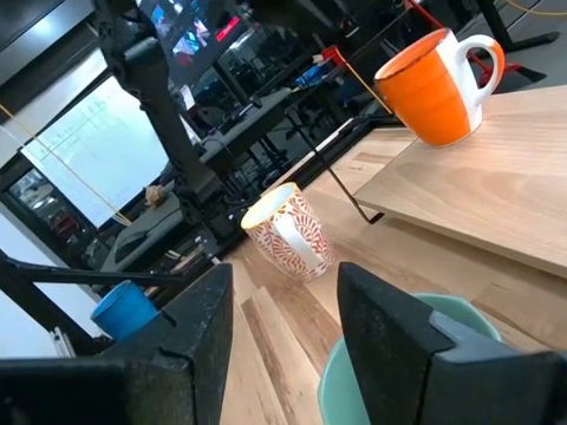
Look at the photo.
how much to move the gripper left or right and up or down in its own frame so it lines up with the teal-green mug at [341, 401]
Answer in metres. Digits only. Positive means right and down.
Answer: 0.034, 0.103
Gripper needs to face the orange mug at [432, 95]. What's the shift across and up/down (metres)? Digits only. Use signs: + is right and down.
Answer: 0.171, -0.033
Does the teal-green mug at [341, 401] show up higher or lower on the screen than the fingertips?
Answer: lower
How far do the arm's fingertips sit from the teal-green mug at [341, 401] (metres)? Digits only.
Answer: 0.121
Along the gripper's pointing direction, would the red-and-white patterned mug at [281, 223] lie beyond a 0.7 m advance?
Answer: no
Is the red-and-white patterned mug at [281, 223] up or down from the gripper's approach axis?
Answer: down
